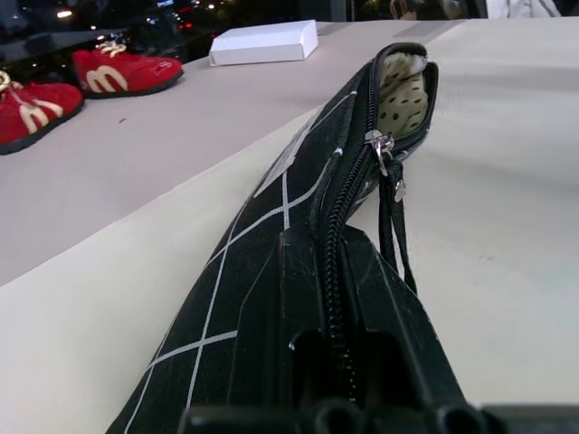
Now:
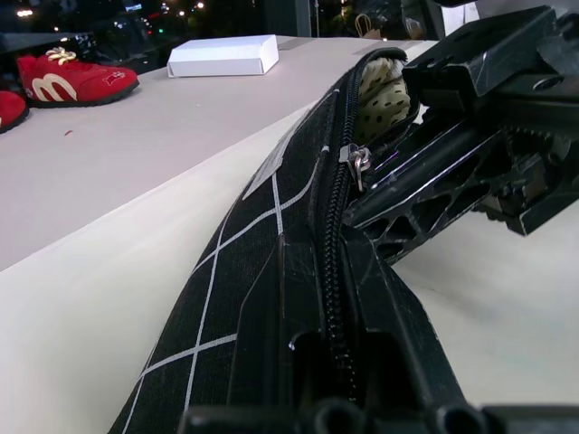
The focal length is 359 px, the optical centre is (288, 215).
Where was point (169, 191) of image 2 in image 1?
[223, 171]
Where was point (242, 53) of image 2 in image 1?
[283, 39]
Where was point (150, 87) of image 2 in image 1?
[194, 76]
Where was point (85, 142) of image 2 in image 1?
[138, 129]
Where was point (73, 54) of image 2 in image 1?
[123, 46]
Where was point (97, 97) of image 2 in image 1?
[145, 86]
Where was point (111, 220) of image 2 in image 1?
[172, 198]
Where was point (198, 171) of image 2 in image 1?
[249, 152]
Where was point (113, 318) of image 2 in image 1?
[184, 285]
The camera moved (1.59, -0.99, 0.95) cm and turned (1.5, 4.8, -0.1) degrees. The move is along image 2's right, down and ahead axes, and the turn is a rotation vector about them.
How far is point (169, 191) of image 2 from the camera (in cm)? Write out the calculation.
Same point in image 1: (223, 171)
Lens distortion: small
With the camera's turn undone = (223, 171) rotated by (-1.5, -4.8, 0.1) degrees = (192, 180)
Shift in x = 192 - 169 = 23 px
Pixels from centre = 192 - 288 = -96 px
Depth = (focal length × move right - pixels from centre × move ahead) / shift = (359 × 1.59 - (-96) × 0.95) / 23 = (570.81 - (-91.2)) / 23 = 662.01 / 23 = 28.8 cm
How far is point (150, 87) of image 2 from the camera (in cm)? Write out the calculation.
Same point in image 1: (194, 76)
Lens distortion: small
With the camera's turn undone = (194, 76) rotated by (-1.5, -4.8, 0.1) degrees = (162, 83)
Shift in x = 162 - 150 = 12 px
Pixels from centre = 162 - 288 = -126 px
Depth = (focal length × move right - pixels from centre × move ahead) / shift = (359 × 1.59 - (-126) × 0.95) / 12 = (570.81 - (-119.7)) / 12 = 690.51 / 12 = 57.5 cm
